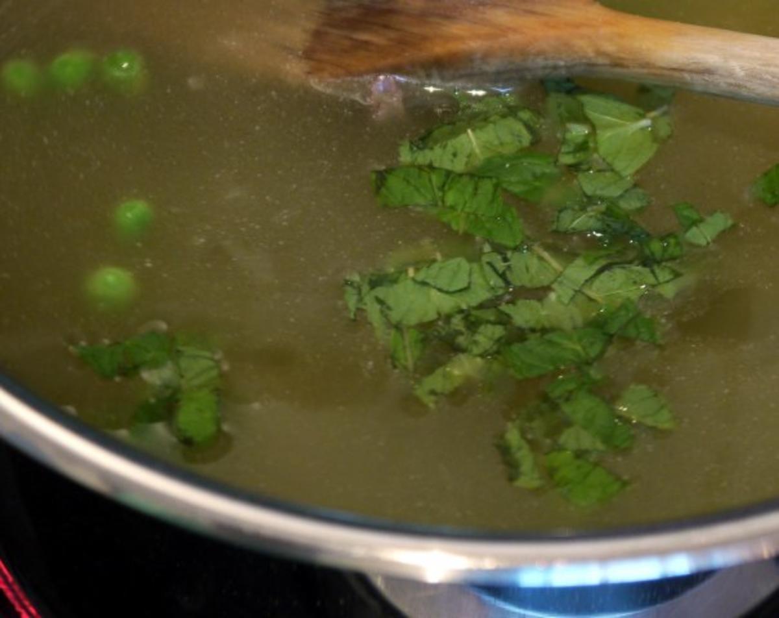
### Tell me the actual length of the chopped mint leaf seen at column 452, row 201. Give it in cm. A rough figure will do. Digits only.
3

### How far does the green herb leaf seen at column 468, row 143 extend at its longest in cm? A rough figure will do. Digits only.
2

### Depth of the green pea seen at column 111, row 287 from the viewer in cm? A rough figure will do. Digits only.
28

